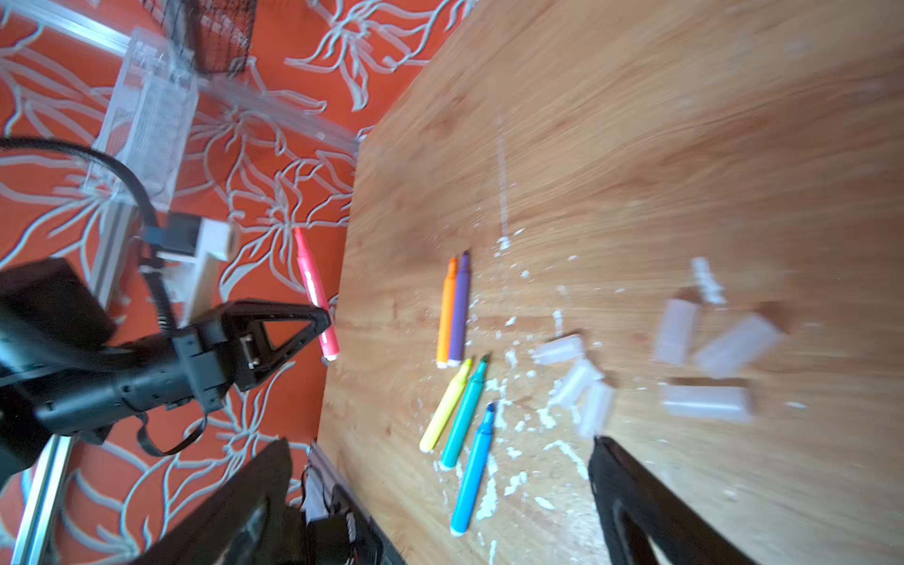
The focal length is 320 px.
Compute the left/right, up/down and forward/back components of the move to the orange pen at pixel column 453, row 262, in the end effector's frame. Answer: 1.0 cm to the right, 7.3 cm down and 29.5 cm forward
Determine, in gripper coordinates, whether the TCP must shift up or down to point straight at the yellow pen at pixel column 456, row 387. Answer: down
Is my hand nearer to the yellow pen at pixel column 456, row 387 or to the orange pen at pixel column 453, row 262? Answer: the yellow pen
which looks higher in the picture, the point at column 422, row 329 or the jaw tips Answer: the point at column 422, row 329
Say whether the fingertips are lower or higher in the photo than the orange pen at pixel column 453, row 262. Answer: lower
